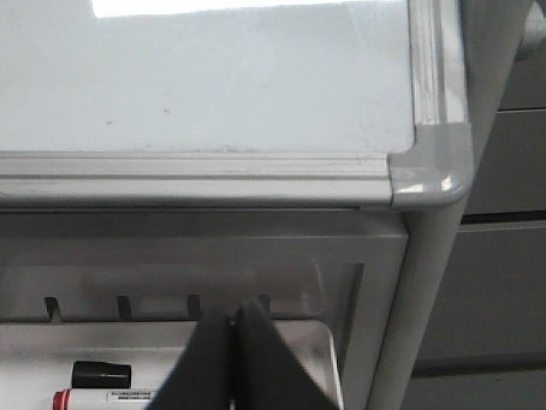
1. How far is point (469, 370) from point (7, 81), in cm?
Estimated: 108.6 centimeters.
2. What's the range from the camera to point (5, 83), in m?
Estimated at 0.225 meters.
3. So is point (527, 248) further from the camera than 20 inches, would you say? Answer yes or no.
yes
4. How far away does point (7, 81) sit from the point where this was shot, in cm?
Looks like 22.5 centimeters.
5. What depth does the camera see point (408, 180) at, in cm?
Depth: 22.7 centimeters.
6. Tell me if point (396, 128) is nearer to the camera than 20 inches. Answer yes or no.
yes
